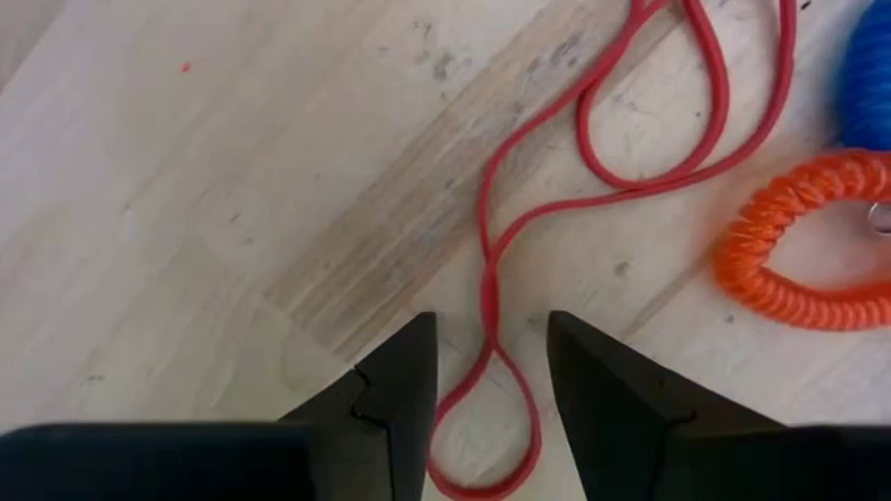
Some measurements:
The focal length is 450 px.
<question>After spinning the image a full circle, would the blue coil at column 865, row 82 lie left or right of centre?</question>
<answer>right</answer>
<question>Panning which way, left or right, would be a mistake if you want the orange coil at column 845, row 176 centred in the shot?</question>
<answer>left</answer>
